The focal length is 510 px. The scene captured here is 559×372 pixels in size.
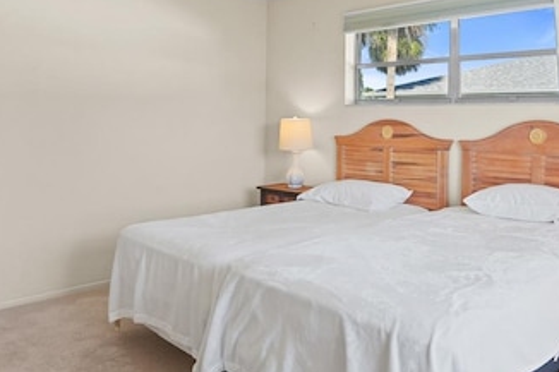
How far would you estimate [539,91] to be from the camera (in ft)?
10.8

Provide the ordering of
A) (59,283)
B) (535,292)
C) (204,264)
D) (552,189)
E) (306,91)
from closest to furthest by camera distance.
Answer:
(535,292) < (204,264) < (552,189) < (59,283) < (306,91)

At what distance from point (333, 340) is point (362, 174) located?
8.70ft

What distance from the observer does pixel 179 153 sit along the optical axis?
179 inches

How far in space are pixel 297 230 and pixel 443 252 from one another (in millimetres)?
875

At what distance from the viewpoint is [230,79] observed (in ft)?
15.8

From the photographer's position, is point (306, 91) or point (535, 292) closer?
point (535, 292)

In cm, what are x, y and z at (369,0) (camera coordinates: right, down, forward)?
(77, -157, 409)

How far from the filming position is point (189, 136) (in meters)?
4.59

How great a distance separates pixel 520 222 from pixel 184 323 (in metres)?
1.94

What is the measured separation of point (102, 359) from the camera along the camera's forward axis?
2.95m

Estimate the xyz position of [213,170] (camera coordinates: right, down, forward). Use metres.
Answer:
(-0.60, -0.16, 4.79)

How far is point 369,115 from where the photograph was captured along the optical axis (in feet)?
13.9

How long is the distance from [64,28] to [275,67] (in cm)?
196

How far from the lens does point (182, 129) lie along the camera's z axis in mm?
4533

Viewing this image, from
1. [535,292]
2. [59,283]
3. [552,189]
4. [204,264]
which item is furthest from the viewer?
[59,283]

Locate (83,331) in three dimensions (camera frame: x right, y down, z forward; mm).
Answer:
(-1176, 863, 3324)

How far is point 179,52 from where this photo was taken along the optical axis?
4416 millimetres

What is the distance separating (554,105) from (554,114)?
0.18 feet

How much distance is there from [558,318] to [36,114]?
3.49 meters

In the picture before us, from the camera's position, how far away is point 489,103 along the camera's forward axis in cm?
344

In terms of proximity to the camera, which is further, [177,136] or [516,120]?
[177,136]
